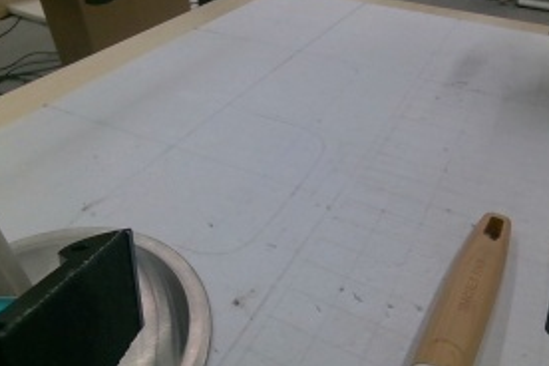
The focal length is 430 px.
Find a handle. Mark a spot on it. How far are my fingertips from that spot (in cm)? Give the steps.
Where the fingertips would meet: pixel (337, 253), depth ≈ 11.4 cm
Handle: pixel (466, 295), depth ≈ 19.5 cm
Ahead = object depth - fingertip depth = 19.5 - 11.4 = 8.1 cm
Right of the fingertips ≈ 6.5 cm
Down from the fingertips ≈ 2.4 cm
Total distance = √(ahead² + right² + down²) = √(8.1² + 6.5² + 2.4²) = 10.7 cm
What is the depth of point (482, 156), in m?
0.313
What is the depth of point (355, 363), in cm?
18.9
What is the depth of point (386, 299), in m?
0.215
